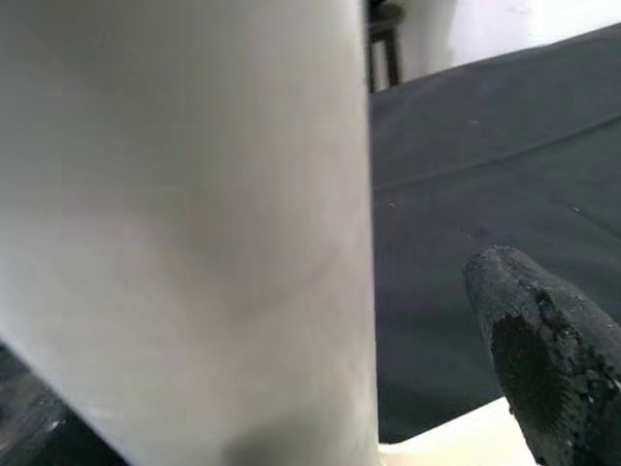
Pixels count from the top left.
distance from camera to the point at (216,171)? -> Roughly 42 mm.
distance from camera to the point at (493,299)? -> Roughly 79 mm.
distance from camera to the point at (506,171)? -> Roughly 298 mm.
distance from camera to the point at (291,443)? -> Roughly 62 mm.
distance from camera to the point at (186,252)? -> Roughly 44 mm.
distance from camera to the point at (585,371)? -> Roughly 60 mm.
